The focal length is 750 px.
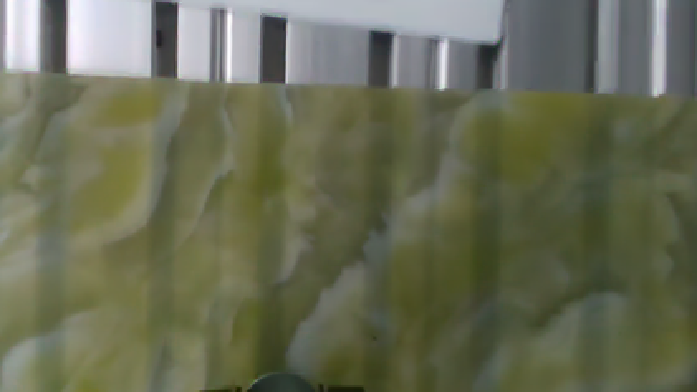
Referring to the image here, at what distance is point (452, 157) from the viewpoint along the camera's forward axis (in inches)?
10.88

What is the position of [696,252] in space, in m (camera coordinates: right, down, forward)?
(0.127, 0.021, 0.286)

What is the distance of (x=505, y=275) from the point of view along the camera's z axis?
0.28m

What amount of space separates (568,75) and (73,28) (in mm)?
181

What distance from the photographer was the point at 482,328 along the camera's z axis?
10.96 inches

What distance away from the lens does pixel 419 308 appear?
27.6 cm

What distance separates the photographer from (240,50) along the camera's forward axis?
26.9 cm

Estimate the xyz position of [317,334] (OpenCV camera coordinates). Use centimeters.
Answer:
(-1.2, 5.1, 27.2)

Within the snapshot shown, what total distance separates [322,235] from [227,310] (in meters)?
0.04

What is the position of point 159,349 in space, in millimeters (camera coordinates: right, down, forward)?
(-68, 56, 266)

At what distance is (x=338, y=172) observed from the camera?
0.892ft

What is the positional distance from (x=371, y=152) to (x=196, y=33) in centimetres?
7.7

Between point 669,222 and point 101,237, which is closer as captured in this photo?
point 101,237

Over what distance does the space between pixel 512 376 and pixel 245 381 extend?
0.10 m

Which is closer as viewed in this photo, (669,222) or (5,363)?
(5,363)

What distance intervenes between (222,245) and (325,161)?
1.90 inches

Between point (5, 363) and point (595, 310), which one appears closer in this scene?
point (5, 363)

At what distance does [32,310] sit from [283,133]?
111 mm

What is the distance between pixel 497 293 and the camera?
0.28 m

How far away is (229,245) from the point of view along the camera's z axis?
26.8cm

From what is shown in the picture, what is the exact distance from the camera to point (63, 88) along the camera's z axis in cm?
26.1
